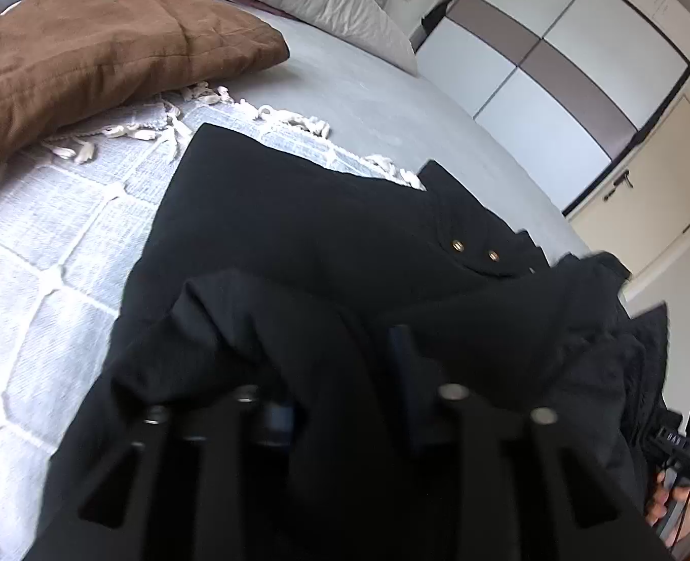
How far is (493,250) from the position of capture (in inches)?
11.25

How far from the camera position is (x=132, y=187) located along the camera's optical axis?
0.497ft

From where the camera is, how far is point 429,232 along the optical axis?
25.5cm

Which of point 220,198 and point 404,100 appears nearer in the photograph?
point 220,198

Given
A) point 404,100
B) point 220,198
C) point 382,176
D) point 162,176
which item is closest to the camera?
point 220,198

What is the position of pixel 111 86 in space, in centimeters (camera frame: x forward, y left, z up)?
(14.6, 17.3, 13.8)

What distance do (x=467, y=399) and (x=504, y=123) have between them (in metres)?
2.267

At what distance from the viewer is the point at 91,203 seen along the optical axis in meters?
0.130

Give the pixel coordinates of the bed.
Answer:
[372,89]

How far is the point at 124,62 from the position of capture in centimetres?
14.8

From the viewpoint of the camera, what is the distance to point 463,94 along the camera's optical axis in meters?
1.855

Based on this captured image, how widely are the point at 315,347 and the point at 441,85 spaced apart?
2484 millimetres

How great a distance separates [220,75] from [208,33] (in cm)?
5.4

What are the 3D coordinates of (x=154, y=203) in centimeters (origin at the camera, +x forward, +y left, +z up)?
(15.5, 11.3, 4.4)

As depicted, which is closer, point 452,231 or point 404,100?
point 452,231

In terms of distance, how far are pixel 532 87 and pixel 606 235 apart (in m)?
1.396

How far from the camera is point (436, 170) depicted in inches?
13.15

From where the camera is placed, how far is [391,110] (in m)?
0.521
